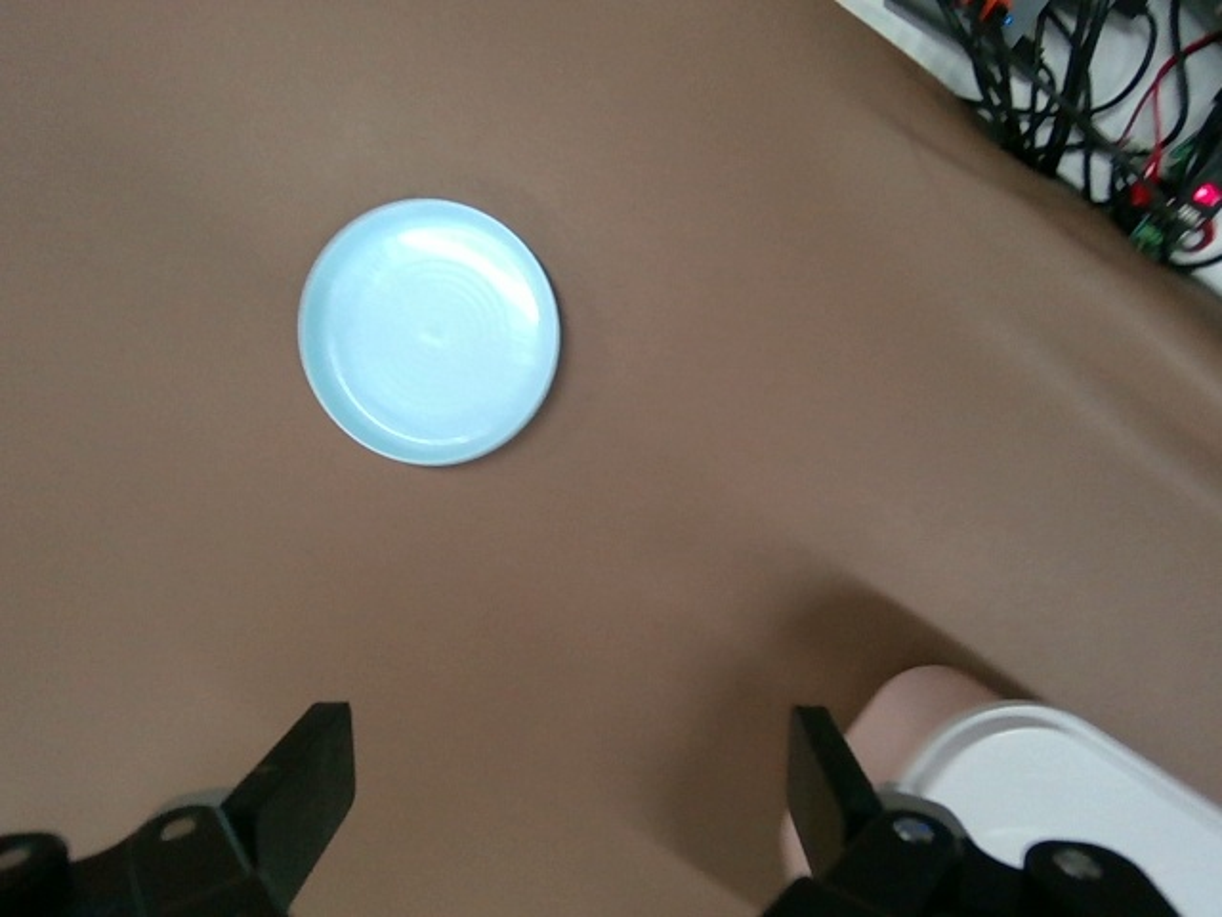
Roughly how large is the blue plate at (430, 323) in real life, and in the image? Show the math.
Physical span: about 18.6 cm
Edge pixels: (428, 201), (428, 465)
Span in the image = 465 - 201 = 264 px
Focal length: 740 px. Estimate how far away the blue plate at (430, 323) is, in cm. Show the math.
Depth = focal length * physical span / span in the image = 740 * 18.6 / 264 = 52.1 cm
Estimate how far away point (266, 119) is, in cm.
52.8
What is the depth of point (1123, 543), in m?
0.538
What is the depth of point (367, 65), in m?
0.523
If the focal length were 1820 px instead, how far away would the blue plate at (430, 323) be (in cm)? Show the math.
Depth = focal length * physical span / span in the image = 1820 * 18.6 / 264 = 128.2 cm
